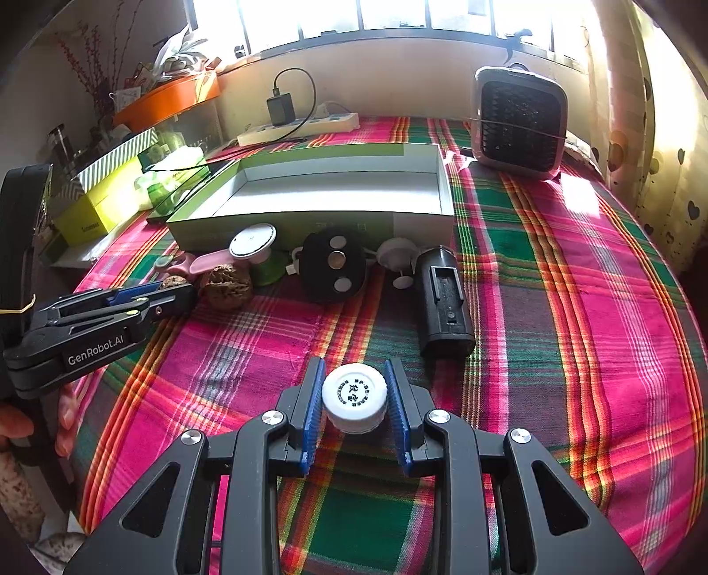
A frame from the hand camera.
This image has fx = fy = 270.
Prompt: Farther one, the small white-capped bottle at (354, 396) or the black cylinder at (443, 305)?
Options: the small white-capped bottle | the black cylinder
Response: the black cylinder

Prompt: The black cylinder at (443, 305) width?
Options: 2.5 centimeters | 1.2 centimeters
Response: 2.5 centimeters

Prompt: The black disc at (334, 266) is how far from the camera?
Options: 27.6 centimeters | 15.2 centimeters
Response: 15.2 centimeters

